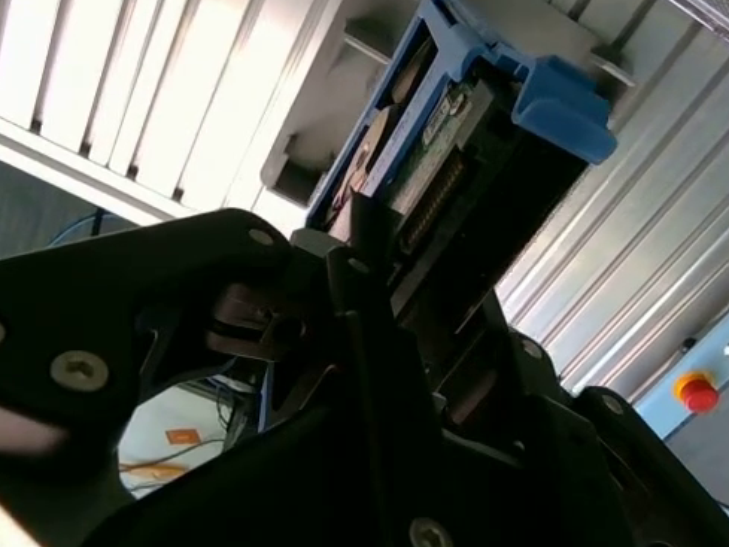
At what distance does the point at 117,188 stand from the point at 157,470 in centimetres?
135.0

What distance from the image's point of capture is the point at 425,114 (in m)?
0.164

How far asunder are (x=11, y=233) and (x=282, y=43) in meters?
1.298

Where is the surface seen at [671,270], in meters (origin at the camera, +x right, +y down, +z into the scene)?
(0.269, -0.002, 0.514)

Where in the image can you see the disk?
(468,117)

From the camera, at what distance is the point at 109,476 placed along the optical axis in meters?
0.071

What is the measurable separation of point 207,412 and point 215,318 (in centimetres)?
148.9

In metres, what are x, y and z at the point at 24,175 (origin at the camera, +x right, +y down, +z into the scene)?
(-0.788, -0.227, 1.371)

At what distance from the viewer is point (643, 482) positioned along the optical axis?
10.3 cm

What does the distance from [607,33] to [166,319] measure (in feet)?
1.387

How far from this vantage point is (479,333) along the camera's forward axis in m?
0.132

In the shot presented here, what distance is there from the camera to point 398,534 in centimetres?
6.4

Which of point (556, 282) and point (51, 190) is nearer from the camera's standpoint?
point (556, 282)

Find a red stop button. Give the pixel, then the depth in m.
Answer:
[695,392], 0.508 m

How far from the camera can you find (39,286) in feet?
0.260

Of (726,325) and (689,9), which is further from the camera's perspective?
(726,325)

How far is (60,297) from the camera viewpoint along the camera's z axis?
7.9 cm

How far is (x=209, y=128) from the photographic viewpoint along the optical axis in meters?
0.467

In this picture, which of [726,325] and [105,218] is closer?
[726,325]
